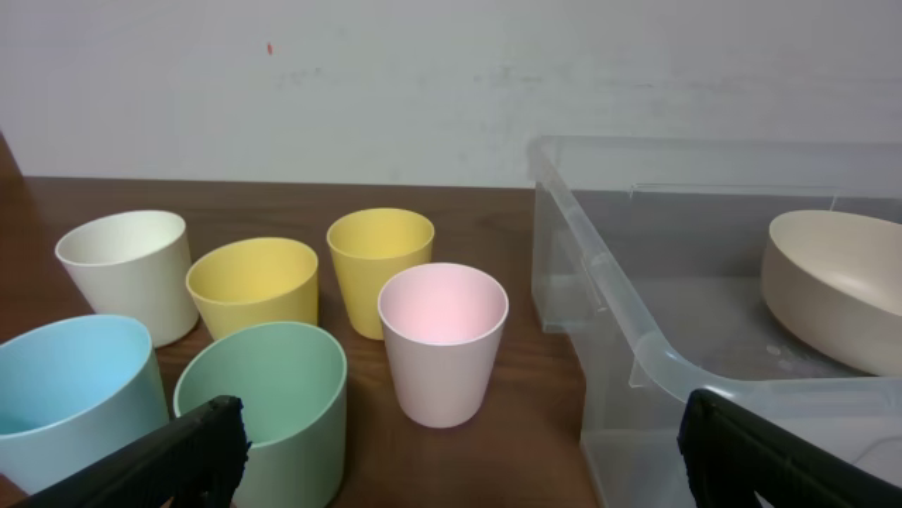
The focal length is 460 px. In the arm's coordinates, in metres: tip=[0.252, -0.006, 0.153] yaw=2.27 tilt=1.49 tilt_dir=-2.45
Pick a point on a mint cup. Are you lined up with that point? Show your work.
Mint cup: pixel (276, 366)
Spot straight below the gripper: below the image
Gap right in the image ≈ -0.091 m
Gap up in the image ≈ 0.120 m
Image right, in the arm's axes = (cos(yaw), sin(yaw)) = (cos(2.27), sin(2.27)) = (-0.644, 0.765)
Image up, in the arm's axes = (-sin(yaw), cos(yaw)) = (-0.765, -0.644)
Move = gap right × image right + gap up × image up = -0.091 × (-0.644, 0.765) + 0.120 × (-0.765, -0.644) = (-0.033, -0.147) m
Target = tip + move = (0.252, -0.006) + (-0.033, -0.147) = (0.219, -0.153) m
Distance to move = √((-0.033)² + (-0.147)²) = 0.151 m
Lined up (within 0.02 m)? 0.151 ≥ 0.02, so no
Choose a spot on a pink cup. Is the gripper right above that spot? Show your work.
Pink cup: pixel (443, 298)
Spot straight below the gripper: below the image
Gap right in the image ≈ -0.001 m
Gap up in the image ≈ 0.181 m
Image right, in the arm's axes = (cos(yaw), sin(yaw)) = (cos(2.27), sin(2.27)) = (-0.644, 0.765)
Image up, in the arm's axes = (-sin(yaw), cos(yaw)) = (-0.765, -0.644)
Move = gap right × image right + gap up × image up = -0.001 × (-0.644, 0.765) + 0.181 × (-0.765, -0.644) = (-0.138, -0.117) m
Target = tip + move = (0.252, -0.006) + (-0.138, -0.117) = (0.114, -0.123) m
Distance to move = √((-0.138)² + (-0.117)²) = 0.181 m
Lined up (within 0.02 m)? 0.181 ≥ 0.02, so no
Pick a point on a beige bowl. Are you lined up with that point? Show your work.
Beige bowl: pixel (856, 308)
Spot straight below the gripper: below the image
Gap right in the image ≈ 0.268 m
Gap up in the image ≈ 0.172 m
Image right, in the arm's axes = (cos(yaw), sin(yaw)) = (cos(2.27), sin(2.27)) = (-0.644, 0.765)
Image up, in the arm's axes = (-sin(yaw), cos(yaw)) = (-0.765, -0.644)
Move = gap right × image right + gap up × image up = 0.268 × (-0.644, 0.765) + 0.172 × (-0.765, -0.644) = (-0.304, 0.094) m
Target = tip + move = (0.252, -0.006) + (-0.304, 0.094) = (-0.052, 0.088) m
Distance to move = √((-0.304)² + 0.094²) = 0.318 m
Lined up (within 0.02 m)? 0.318 ≥ 0.02, so no
